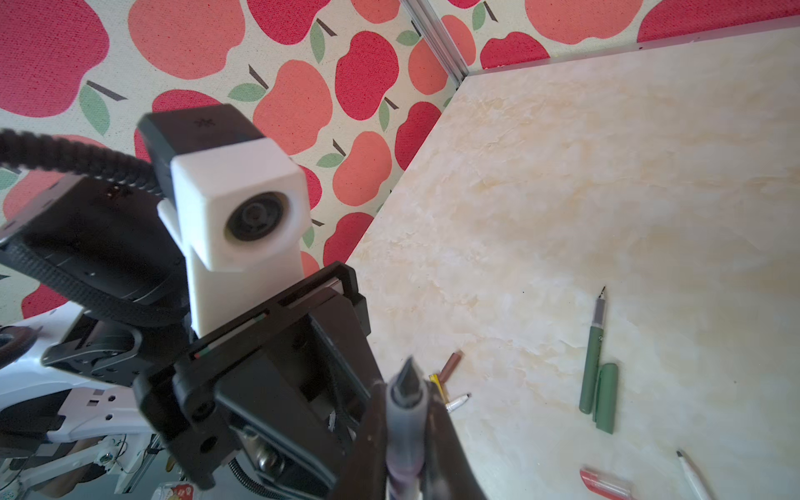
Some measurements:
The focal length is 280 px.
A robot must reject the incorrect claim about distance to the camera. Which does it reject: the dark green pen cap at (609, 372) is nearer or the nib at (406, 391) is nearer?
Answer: the dark green pen cap is nearer
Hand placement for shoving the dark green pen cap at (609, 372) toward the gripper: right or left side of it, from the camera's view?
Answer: right
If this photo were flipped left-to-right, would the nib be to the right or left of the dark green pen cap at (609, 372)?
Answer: right
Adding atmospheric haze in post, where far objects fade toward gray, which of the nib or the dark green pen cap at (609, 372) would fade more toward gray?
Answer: the dark green pen cap
